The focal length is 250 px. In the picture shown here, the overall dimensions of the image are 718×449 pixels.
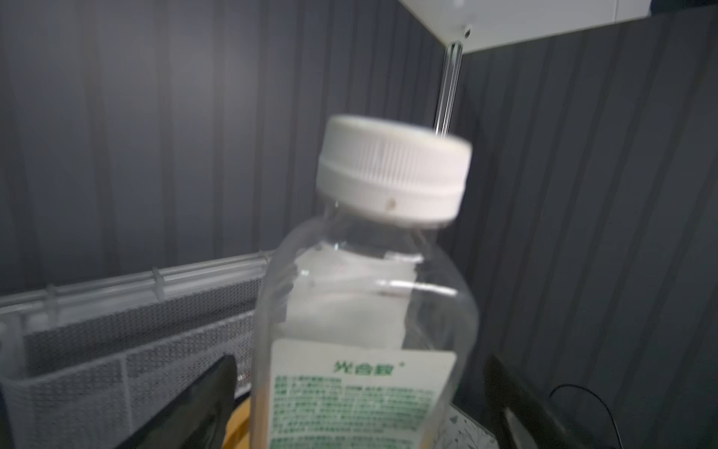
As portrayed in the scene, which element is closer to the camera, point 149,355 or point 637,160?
point 149,355

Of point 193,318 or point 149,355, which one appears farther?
point 193,318

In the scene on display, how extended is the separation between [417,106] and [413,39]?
0.449 feet

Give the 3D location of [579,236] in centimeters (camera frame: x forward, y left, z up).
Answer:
(55.8, -48.5, -2.5)

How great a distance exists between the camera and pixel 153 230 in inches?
12.31

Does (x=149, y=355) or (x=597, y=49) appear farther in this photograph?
(x=597, y=49)

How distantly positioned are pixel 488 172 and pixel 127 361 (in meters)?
0.746

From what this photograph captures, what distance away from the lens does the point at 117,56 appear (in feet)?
0.836

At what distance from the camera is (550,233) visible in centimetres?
59.1

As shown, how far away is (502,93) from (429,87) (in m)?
0.179

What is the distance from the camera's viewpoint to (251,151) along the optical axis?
37.3 cm

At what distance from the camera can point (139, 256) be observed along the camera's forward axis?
12.15 inches

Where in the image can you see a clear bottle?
(365, 311)

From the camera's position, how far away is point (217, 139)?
33.8 centimetres

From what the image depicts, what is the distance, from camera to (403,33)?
546mm

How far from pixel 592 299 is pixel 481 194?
0.320 m

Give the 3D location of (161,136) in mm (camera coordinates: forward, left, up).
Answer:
(295, 232, 96)

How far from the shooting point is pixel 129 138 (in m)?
0.277
